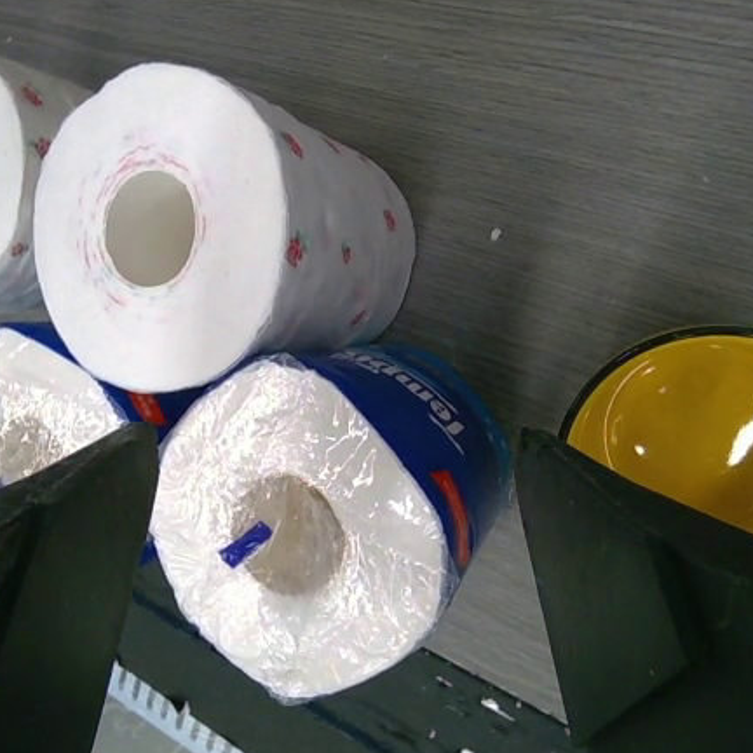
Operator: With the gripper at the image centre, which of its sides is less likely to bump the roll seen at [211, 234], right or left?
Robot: right
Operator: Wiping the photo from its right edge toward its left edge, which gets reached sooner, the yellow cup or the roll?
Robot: the yellow cup
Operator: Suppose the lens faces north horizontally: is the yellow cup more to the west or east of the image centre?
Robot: east
